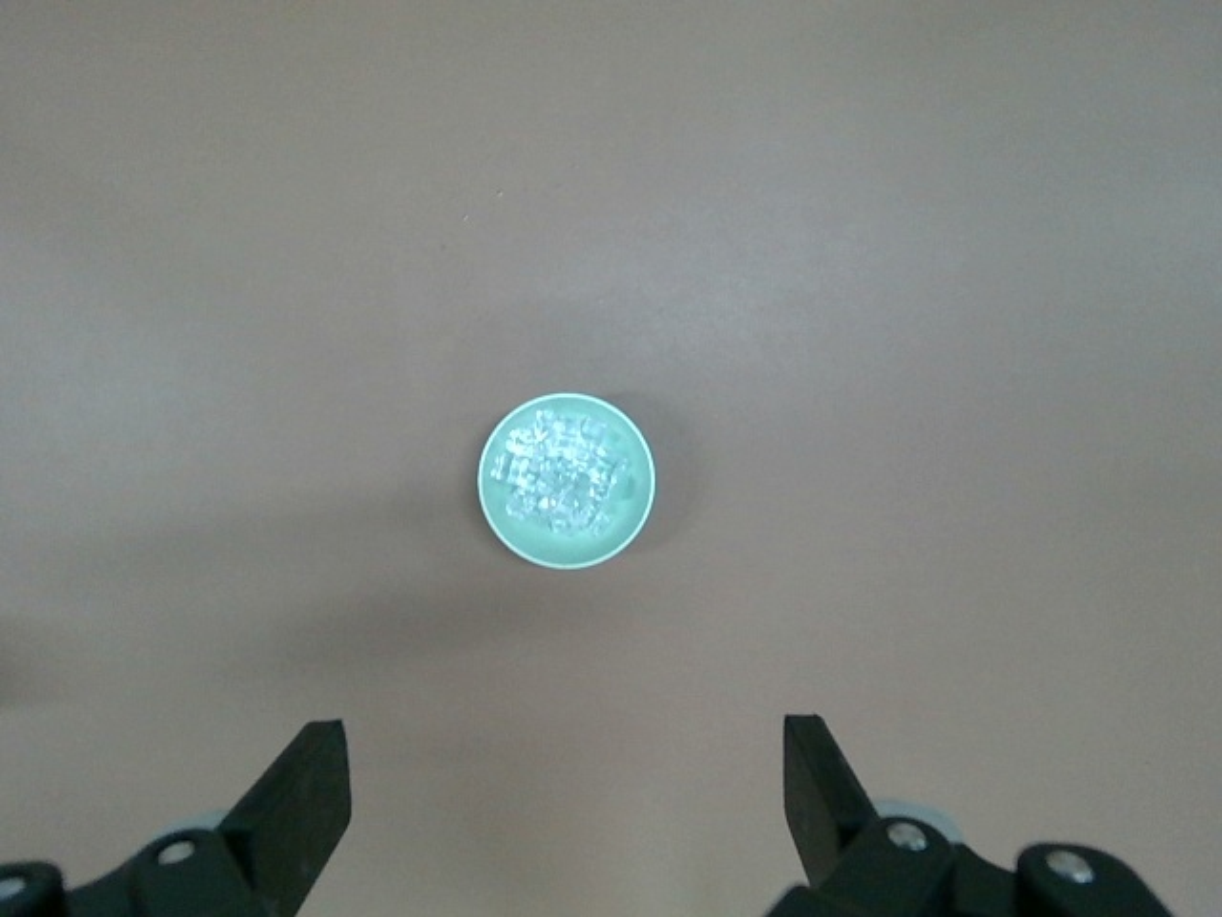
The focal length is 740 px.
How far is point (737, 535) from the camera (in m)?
0.625
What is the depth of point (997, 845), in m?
0.665
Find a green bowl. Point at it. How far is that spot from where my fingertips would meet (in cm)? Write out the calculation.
Where the fingertips would meet: at (566, 730), depth: about 16.4 cm
Green bowl: at (631, 501), depth: about 58.7 cm
Forward = object depth - fingertip depth = 58.7 - 16.4 = 42.3 cm
Right of the fingertips: about 2.3 cm
Down from the fingertips: about -2.8 cm
Total distance = sqrt(forward^2 + right^2 + down^2) = sqrt(42.3^2 + 2.3^2 + (-2.8)^2) = 42.5 cm
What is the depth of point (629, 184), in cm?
59.0
